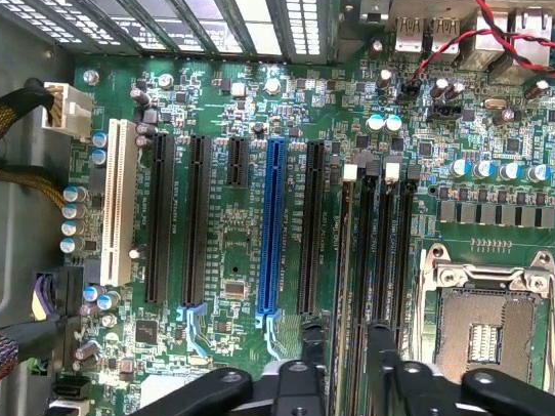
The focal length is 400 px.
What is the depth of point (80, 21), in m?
0.18
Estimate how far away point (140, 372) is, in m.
0.22
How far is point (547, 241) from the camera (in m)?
0.21
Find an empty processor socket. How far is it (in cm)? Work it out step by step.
Position in the image: (487, 325)
Edge pixels: (438, 333), (529, 341)
Span in pixels = √((529 - 438)² + (341 - 333)²) = 91 px
True span ≈ 4.9 cm
Distance = focal length × true span / span in pixels = 400 × 4.9 / 91 = 21.5 cm
